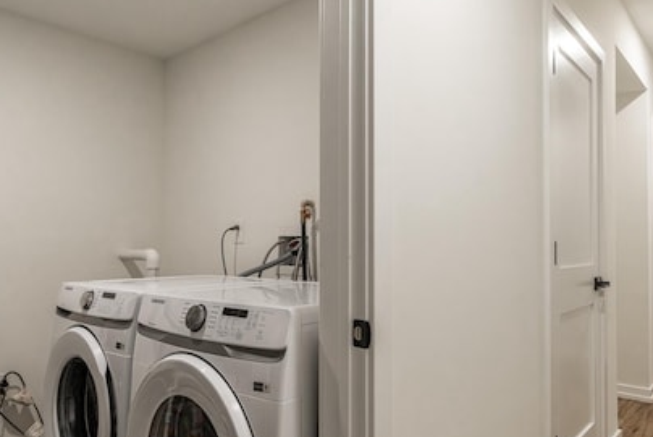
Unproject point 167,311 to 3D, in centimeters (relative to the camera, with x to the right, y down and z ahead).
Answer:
(-45, 27, 145)

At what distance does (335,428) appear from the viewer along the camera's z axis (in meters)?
1.06

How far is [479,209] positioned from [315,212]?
3.76 feet

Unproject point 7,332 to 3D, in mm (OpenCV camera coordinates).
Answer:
(-1605, 579, 2571)

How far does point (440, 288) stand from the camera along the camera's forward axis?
1.27m

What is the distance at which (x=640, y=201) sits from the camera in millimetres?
3297

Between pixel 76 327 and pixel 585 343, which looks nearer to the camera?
pixel 76 327

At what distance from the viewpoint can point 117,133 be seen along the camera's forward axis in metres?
3.10

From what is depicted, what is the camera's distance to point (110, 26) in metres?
2.89

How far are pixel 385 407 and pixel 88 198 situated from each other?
8.00 ft

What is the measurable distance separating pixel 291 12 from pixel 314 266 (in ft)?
4.21

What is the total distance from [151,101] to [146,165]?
408 mm

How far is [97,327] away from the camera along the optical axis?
171cm

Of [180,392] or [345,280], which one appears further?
[180,392]

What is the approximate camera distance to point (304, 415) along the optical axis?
114 centimetres

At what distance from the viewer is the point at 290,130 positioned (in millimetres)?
2625

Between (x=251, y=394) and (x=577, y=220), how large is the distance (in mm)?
1678

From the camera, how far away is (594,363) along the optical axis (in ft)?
7.59

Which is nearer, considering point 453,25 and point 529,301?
point 453,25

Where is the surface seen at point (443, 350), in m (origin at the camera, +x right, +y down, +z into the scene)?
(0.30, 0.34, 1.26)

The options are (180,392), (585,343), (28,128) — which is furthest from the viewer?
(28,128)

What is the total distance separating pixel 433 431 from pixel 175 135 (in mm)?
2615

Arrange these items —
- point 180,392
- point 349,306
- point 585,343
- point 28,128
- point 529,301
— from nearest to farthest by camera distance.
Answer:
point 349,306, point 180,392, point 529,301, point 585,343, point 28,128
